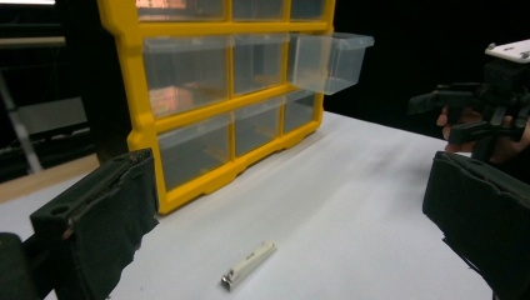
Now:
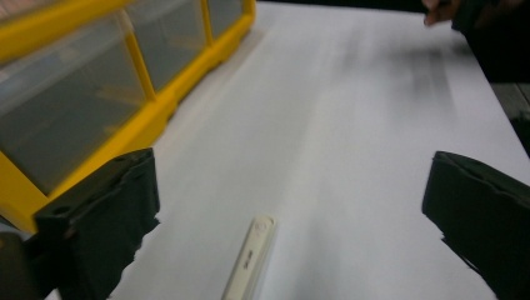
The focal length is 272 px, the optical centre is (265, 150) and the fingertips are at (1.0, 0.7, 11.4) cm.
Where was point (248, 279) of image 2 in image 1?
[245, 264]
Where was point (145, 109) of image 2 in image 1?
[226, 164]
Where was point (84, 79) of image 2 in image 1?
[201, 141]
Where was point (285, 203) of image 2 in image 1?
[287, 240]
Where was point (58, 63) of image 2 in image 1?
[195, 131]
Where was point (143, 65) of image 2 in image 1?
[233, 140]
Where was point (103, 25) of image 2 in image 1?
[220, 117]
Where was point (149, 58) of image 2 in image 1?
[239, 136]
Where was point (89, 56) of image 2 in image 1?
[209, 130]
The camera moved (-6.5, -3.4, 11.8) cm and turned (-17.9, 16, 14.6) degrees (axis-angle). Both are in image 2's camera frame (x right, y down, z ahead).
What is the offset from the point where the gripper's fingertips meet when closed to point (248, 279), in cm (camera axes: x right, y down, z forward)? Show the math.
Same point in image 1: (245, 264)
Lens distortion: small
With the camera's turn undone = (245, 264) rotated by (17.9, -16, -14.6) degrees = (189, 187)
Parallax in y = 187 - 279 = -92 px
Pixels from centre = 187 - 150 = 37 px
Depth = (focal length · move down - pixels from centre · move ahead) / parallax = (272 · (-3.4) - 37 · 11.8) / (-92) = (-924.8 - 436.6) / (-92) = -1361.4 / (-92) = 14.8 cm
Right of the camera = (x - centre x) · depth / focal length = (248 - 265) · 14.8 / 272 = -0.9 cm
Down from the camera = (y - centre y) · depth / focal length = (279 - 150) · 14.8 / 272 = 7.0 cm
Offset = (right, down, depth) - fingertips = (-0.9, 7.0, 14.8) - (1.0, 0.7, 11.4) = (-1.9, 6.3, 3.4) cm
If I closed now, would that point be between the fingertips? no
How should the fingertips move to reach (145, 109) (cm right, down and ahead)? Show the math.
Same point in image 1: (226, 164)
Lens distortion: small
With the camera's turn undone = (226, 164) rotated by (17.9, -16, -14.6) degrees = (135, 97)
Parallax in y = 97 - 109 = -12 px
Pixels from centre = 97 - 150 = -53 px
Depth = (focal length · move down - pixels from centre · move ahead) / parallax = (272 · (-3.4) - (-53) · 11.8) / (-12) = (-924.8 - (-625.4)) / (-12) = -299.4 / (-12) = 24.9 cm
Right of the camera = (x - centre x) · depth / focal length = (145 - 265) · 24.9 / 272 = -11.0 cm
Down from the camera = (y - centre y) · depth / focal length = (109 - 150) · 24.9 / 272 = -3.8 cm
Offset = (right, down, depth) - fingertips = (-11.0, -3.8, 24.9) - (1.0, 0.7, 11.4) = (-12.0, -4.5, 13.5) cm
If I closed now, would that point be between the fingertips? no
